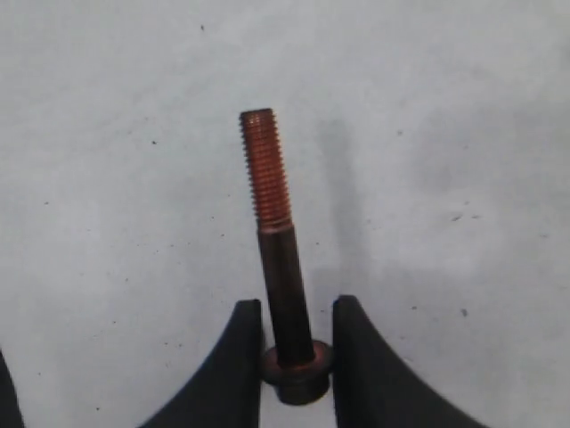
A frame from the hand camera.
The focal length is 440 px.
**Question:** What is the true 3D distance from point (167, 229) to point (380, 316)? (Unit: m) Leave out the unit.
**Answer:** 0.087

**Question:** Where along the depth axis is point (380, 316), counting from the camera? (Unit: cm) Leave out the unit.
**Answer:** 16.7

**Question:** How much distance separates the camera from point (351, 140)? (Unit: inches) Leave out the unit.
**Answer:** 5.8

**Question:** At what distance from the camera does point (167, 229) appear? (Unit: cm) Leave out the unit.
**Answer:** 16.7

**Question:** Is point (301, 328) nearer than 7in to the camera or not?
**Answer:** Yes.

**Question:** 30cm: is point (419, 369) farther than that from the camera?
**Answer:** No.

